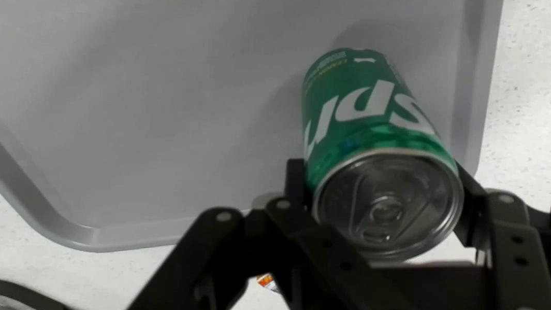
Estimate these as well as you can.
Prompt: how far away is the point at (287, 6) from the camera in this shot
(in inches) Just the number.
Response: 9.8

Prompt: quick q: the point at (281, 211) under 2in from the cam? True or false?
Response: false

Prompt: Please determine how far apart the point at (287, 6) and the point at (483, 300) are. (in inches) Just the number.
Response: 8.5

